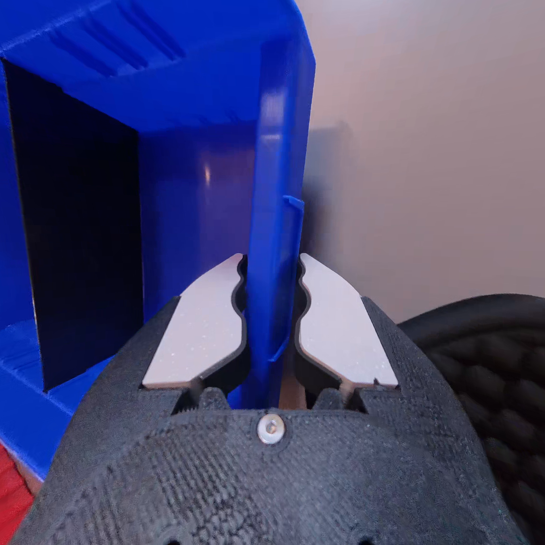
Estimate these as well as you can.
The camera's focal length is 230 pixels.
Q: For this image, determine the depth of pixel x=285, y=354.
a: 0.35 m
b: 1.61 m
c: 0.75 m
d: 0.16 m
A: d
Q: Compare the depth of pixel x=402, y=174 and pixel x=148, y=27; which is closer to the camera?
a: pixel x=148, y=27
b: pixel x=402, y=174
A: a
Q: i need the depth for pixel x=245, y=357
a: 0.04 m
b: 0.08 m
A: b
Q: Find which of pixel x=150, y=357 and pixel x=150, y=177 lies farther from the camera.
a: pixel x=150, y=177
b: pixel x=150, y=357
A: a
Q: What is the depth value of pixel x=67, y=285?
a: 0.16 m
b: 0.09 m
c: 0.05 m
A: a
